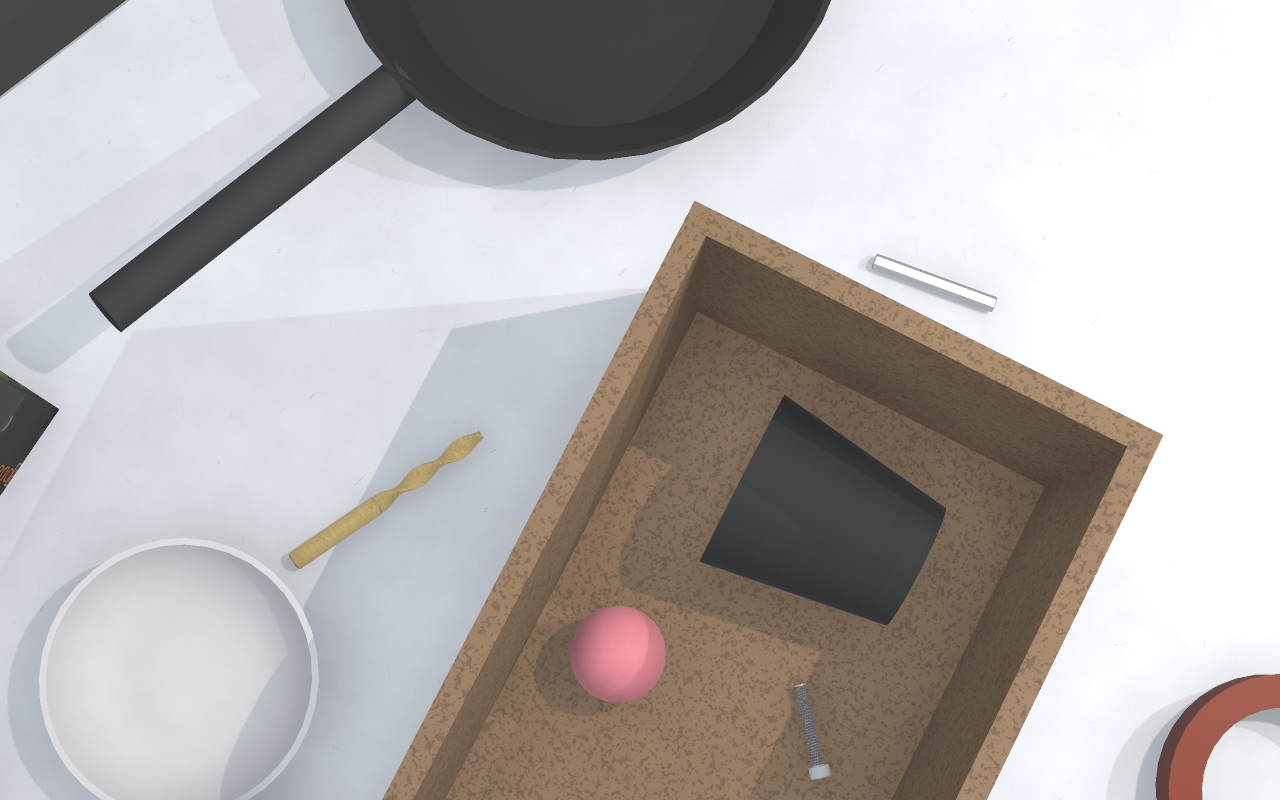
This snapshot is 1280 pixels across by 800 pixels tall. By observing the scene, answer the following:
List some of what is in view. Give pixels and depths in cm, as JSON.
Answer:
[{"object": "ball", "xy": [617, 654], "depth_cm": 89.1}]

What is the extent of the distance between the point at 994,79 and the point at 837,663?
0.939 feet

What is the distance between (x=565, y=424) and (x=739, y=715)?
0.16 m

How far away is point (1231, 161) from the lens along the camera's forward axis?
965mm

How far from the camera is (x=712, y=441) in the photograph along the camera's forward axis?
37.26 inches

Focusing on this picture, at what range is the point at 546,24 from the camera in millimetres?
973

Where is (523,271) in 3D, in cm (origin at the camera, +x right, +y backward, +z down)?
(-5.5, -96.1, -6.0)

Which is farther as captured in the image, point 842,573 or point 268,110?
point 268,110

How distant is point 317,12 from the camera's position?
0.98m

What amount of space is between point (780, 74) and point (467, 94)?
148mm

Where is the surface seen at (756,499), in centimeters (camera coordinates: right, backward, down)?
(4.9, -86.2, 4.2)

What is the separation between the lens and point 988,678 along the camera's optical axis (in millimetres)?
826

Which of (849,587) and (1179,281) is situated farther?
(1179,281)

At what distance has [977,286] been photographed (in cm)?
95.8

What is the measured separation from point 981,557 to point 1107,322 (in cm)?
12.6

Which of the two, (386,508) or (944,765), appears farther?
(386,508)

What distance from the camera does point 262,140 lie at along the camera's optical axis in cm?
97.0

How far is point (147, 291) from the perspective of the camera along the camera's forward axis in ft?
2.92
